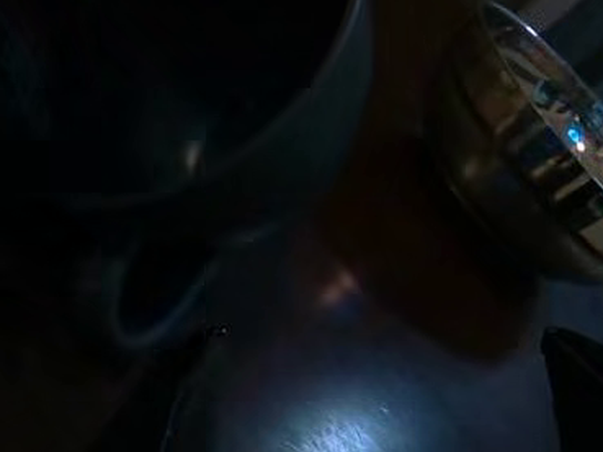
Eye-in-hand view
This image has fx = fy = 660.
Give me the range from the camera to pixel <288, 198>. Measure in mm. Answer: 147 mm.
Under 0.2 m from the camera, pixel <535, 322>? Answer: No.
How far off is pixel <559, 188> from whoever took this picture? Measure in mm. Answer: 286 mm.
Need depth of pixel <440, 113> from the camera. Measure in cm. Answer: 32.8 cm.
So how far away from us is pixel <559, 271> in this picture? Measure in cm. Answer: 32.4 cm.
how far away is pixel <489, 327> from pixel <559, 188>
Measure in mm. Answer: 68 mm.
